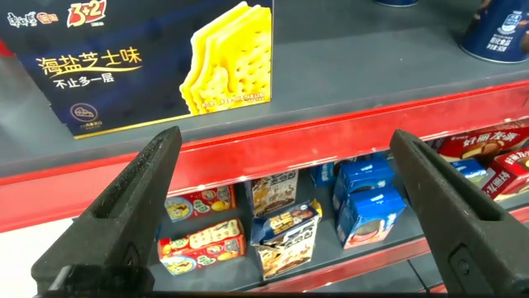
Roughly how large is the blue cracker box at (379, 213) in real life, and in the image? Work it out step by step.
Real size ≈ 12.8 cm
Opposite edges: (337, 223), (404, 208)
Size in the image = √((404 - 337)² + (223 - 208)²) = 69 px
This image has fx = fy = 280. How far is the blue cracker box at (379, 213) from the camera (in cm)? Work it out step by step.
Depth = focal length · real size / size in the image = 280 · 12.8 / 69 = 51.9 cm
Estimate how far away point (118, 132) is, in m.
0.205
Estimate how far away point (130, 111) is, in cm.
19.7
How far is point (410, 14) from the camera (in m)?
0.358
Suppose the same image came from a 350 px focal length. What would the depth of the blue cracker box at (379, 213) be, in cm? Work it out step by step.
Depth = focal length · real size / size in the image = 350 · 12.8 / 69 = 64.9 cm
